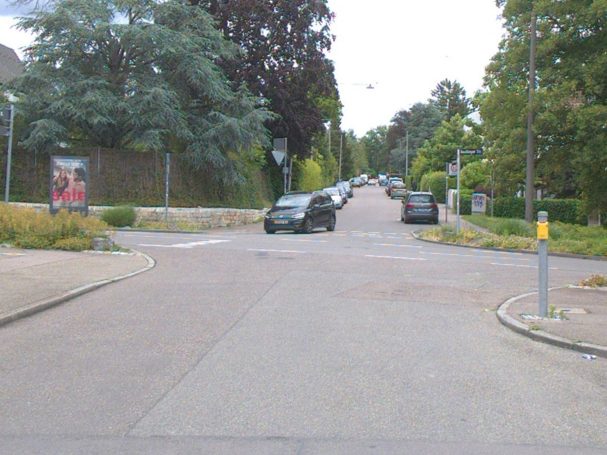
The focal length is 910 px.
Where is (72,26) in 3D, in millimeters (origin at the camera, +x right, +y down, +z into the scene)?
(-9182, -7646, 36492)

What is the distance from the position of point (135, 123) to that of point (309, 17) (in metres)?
22.6

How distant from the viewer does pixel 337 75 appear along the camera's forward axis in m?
60.5

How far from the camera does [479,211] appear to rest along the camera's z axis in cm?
5195

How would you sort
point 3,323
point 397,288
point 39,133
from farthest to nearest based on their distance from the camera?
point 39,133 > point 397,288 > point 3,323

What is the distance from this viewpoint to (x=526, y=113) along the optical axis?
3855 centimetres

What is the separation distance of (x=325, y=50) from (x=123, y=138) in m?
20.5

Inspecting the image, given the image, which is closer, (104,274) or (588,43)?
(104,274)

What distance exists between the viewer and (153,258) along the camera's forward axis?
64.6 feet

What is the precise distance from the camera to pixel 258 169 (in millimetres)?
50641

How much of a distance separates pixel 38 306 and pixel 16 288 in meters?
2.02

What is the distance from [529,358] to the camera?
830 centimetres

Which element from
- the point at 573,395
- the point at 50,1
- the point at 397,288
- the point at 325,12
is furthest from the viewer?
the point at 325,12

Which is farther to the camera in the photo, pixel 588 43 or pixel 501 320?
pixel 588 43

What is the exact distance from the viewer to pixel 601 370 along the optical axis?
7754mm

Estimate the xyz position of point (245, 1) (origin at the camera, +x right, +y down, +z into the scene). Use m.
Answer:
(-3.75, -13.94, 58.53)

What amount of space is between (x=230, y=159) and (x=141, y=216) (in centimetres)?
542

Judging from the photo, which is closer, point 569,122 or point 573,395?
point 573,395

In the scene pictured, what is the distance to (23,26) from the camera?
123 feet

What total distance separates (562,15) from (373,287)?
28909 mm

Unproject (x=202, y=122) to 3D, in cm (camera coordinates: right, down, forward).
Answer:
(-459, -458, 4169)

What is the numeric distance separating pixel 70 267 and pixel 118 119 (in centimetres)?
2363

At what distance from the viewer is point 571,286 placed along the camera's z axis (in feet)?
49.4
